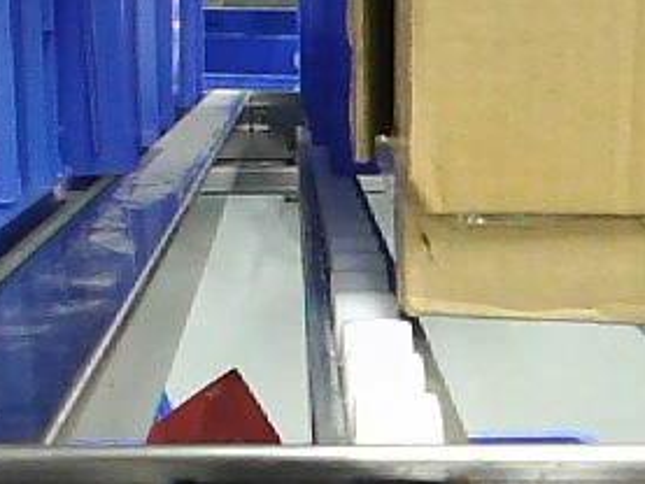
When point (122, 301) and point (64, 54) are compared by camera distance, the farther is point (64, 54).
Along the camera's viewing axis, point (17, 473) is 20.6 cm out.
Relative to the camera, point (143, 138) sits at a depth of 70.6 cm.
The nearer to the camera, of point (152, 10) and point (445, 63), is point (445, 63).
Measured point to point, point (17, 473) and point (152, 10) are 57.6 cm apart.
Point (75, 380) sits 29.6 cm from the camera.
